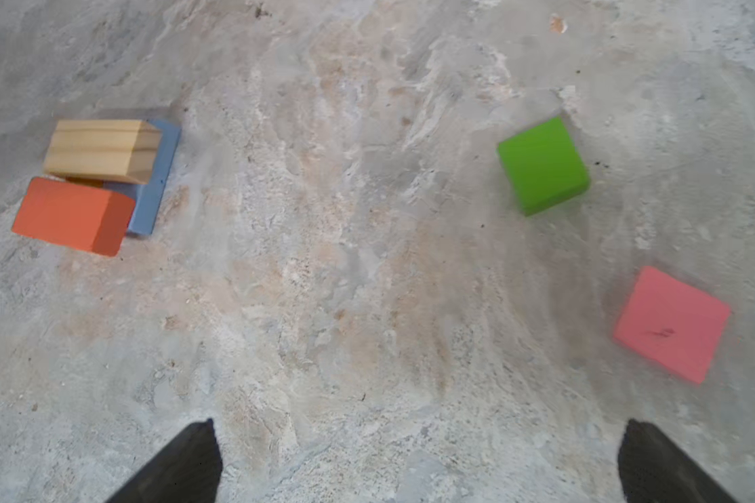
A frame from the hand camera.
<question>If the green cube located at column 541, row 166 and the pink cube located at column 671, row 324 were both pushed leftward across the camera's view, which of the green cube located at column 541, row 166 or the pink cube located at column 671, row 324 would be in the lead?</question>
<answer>the green cube</answer>
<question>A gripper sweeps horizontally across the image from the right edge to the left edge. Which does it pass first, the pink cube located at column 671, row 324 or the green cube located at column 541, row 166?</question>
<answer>the pink cube</answer>
